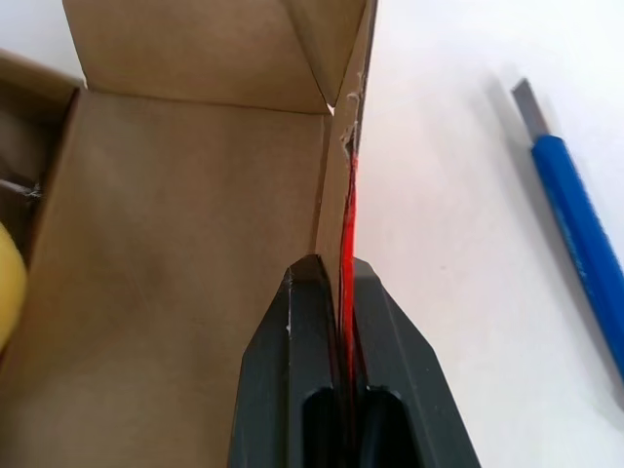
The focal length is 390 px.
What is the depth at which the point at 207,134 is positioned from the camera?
0.144 m

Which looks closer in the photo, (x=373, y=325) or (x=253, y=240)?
(x=373, y=325)

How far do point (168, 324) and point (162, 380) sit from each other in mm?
17

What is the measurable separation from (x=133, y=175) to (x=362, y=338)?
0.110 metres

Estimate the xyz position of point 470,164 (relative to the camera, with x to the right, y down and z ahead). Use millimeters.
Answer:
(71, -30, 167)

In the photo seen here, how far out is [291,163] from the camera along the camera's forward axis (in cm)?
14.2

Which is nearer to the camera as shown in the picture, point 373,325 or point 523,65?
point 373,325

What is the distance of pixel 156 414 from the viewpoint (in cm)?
11.1

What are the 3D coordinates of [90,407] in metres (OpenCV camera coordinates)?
(-0.064, 0.051, 0.113)

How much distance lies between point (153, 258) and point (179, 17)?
7.7 centimetres

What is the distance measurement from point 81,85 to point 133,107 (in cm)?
2.0

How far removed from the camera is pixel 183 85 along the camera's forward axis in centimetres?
14.1

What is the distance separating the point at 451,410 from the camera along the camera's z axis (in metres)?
0.057

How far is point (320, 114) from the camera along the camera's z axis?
146 mm

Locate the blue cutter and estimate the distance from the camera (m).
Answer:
[580, 235], 0.145 m

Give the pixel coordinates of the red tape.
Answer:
(350, 209)

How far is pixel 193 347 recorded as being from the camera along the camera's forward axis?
0.394 feet

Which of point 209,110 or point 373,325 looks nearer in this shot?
point 373,325

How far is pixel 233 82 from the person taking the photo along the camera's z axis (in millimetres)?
138
